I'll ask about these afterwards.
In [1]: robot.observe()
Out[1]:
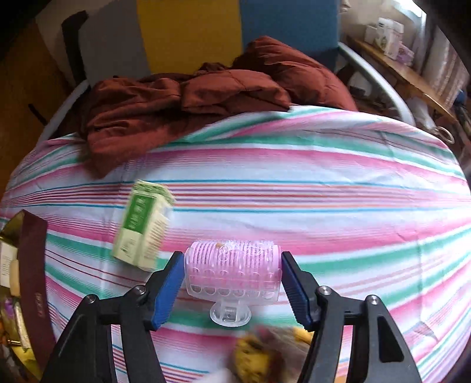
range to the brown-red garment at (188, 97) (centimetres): 16.8
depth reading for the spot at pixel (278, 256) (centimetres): 11.1
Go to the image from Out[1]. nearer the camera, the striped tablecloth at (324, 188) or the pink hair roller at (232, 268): pink hair roller
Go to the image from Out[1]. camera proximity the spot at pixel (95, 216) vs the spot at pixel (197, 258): spot at pixel (197, 258)
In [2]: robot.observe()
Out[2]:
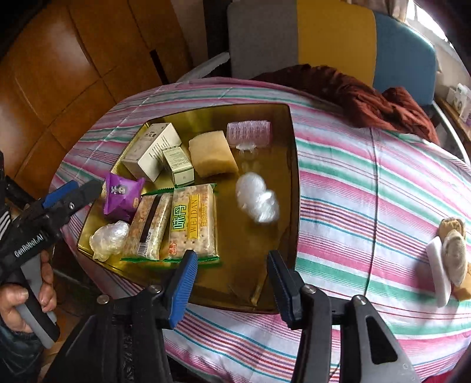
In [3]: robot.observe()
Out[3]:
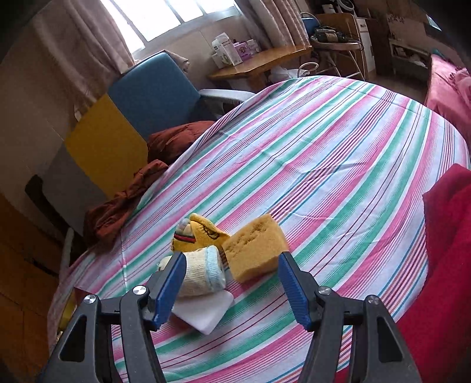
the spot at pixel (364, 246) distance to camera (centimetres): 15.6
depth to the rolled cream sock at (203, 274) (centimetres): 17.5
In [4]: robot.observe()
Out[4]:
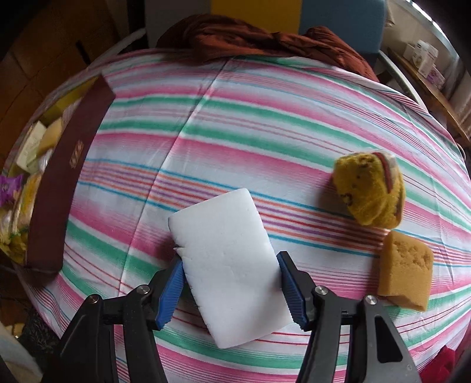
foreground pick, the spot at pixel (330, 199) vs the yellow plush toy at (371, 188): yellow plush toy at (371, 188)
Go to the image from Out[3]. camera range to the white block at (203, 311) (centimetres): 17.1
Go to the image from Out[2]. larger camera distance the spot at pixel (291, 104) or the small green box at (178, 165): spot at pixel (291, 104)
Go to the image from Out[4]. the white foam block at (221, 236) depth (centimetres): 10.5
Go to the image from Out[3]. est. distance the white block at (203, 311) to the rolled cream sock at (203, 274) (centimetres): 4.4
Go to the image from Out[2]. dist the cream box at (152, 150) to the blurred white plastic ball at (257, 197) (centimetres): 18.6
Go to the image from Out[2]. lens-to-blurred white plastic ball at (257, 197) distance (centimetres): 18.8
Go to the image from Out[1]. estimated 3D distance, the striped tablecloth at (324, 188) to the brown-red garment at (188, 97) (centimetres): 17.1
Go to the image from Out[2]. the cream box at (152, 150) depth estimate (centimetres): 25.8
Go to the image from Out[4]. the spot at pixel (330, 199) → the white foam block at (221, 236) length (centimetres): 10.2
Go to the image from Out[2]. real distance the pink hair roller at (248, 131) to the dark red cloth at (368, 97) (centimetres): 27.0
